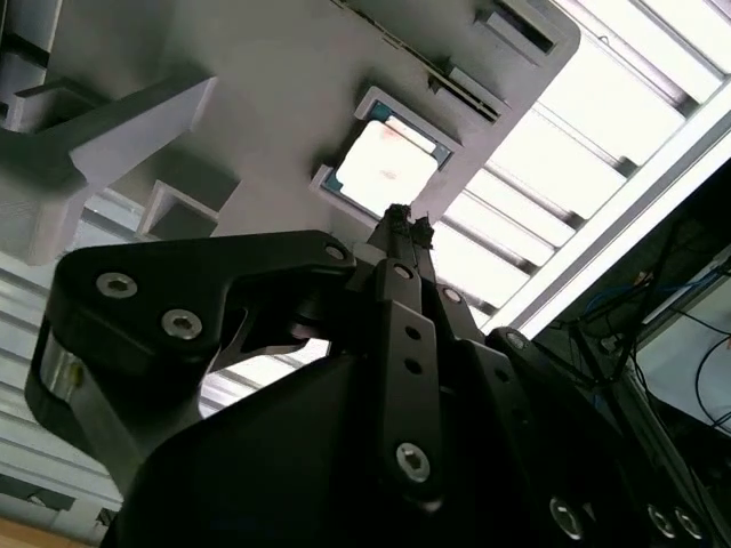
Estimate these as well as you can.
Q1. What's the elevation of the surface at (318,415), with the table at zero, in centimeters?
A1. 19.7

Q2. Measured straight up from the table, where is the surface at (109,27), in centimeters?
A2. 0.0

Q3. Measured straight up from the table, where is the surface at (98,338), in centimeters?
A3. 19.4

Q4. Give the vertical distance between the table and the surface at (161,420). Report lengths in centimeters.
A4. 20.1

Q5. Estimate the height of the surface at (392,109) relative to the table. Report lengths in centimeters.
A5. 1.5

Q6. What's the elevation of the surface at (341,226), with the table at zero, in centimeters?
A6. 0.0

